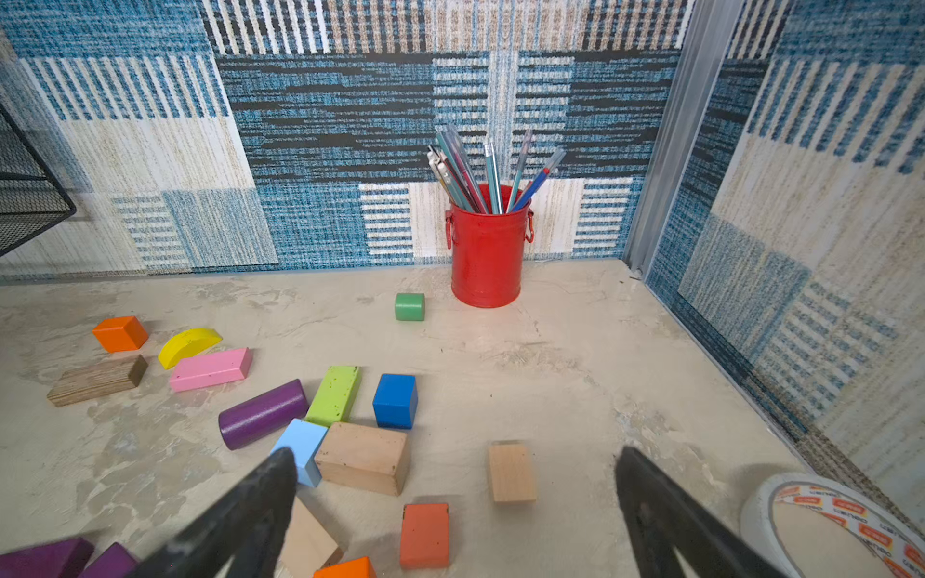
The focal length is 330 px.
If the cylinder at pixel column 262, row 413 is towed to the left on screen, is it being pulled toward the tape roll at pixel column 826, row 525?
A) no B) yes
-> A)
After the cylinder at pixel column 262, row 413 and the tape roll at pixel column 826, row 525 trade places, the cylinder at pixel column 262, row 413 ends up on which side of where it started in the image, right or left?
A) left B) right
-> B)
